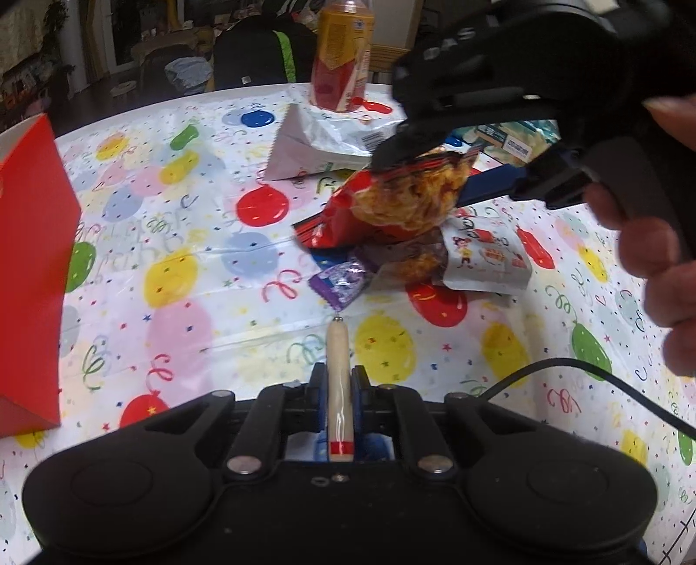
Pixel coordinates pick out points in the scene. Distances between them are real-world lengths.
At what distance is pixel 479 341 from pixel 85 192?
0.368m

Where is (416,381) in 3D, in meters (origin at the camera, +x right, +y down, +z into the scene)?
(0.041, 0.047, 0.171)

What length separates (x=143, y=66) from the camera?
202.3 cm

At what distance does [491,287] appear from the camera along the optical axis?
0.664 feet

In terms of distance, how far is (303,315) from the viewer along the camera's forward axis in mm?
187

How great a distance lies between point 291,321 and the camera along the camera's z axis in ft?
0.602

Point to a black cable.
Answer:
[584,363]

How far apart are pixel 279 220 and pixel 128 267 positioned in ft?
0.379

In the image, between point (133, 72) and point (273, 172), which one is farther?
point (133, 72)

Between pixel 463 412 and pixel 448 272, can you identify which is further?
pixel 448 272

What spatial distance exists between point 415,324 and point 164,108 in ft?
1.431

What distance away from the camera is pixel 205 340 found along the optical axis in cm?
16.8

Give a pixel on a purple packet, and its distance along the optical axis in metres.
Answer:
[342,285], 0.199 metres

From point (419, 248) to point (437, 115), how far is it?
98 mm

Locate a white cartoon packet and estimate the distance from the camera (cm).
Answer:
(486, 257), 19.3 cm

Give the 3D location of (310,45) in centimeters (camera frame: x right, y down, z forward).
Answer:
(-16.5, -131.6, 132.5)

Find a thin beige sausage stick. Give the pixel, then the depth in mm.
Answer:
[337, 391], 126 mm

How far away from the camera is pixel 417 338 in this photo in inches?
7.38

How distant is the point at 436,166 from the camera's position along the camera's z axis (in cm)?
16.2

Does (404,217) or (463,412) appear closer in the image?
(463,412)

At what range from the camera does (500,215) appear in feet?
0.881
